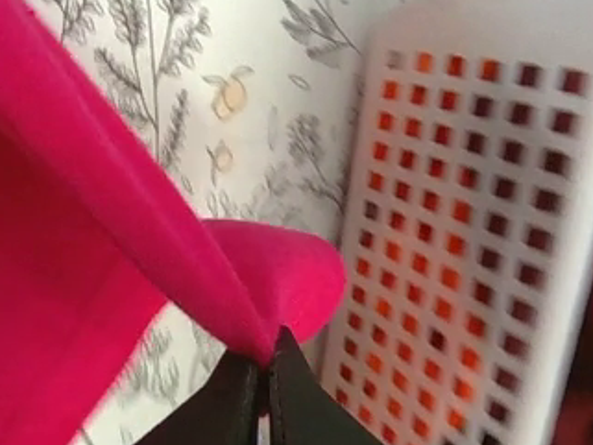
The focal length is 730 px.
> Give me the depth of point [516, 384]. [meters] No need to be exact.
That's 0.20 meters.
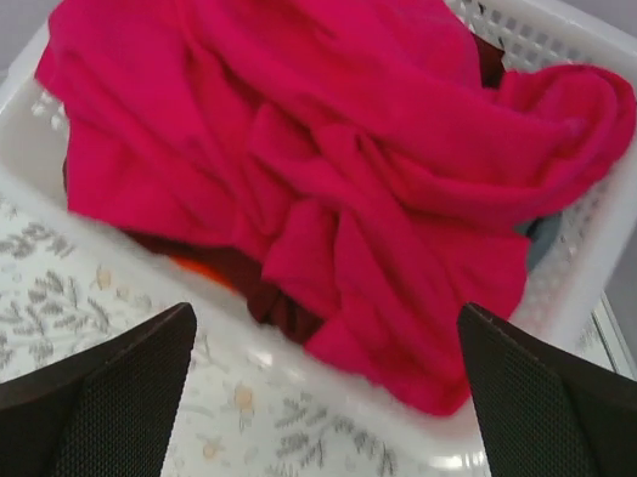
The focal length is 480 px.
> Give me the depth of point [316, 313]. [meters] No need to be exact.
That's 0.25 meters.
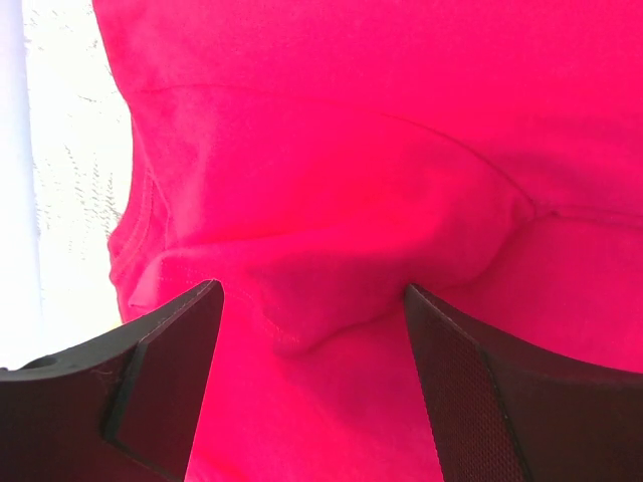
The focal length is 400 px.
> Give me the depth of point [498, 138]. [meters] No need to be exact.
That's 0.13 meters.
